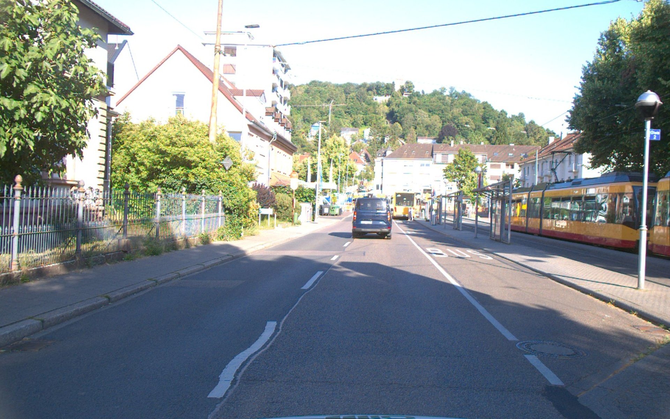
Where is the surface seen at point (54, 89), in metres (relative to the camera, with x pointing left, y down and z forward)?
(5.50, -2.13, 10.83)

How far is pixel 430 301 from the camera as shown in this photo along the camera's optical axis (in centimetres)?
954

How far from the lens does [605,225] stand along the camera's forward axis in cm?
2581

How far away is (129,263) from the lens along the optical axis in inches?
518

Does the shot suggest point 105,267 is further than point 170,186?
No

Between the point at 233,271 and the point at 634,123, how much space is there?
27332mm

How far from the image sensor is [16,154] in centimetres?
925

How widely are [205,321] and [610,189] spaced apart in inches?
903

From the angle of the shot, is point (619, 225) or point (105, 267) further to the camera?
point (619, 225)

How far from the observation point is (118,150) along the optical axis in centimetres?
2393

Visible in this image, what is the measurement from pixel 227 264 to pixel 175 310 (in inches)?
276

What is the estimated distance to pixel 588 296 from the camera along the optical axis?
1090 cm

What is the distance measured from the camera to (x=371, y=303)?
919cm

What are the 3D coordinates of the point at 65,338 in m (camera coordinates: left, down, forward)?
(3.38, 1.55, 6.91)

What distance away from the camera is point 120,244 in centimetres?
1325

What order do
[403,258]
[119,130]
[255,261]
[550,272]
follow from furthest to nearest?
[119,130] → [403,258] → [255,261] → [550,272]

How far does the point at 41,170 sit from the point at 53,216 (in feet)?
10.8

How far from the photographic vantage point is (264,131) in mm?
47854

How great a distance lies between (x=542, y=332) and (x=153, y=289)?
7.09m

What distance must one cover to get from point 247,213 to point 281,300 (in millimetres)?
15878

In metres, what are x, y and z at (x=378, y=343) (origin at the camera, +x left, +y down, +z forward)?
(-0.44, 1.51, 6.50)

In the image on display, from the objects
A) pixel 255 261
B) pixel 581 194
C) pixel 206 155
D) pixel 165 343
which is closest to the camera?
pixel 165 343

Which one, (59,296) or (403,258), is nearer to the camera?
(59,296)
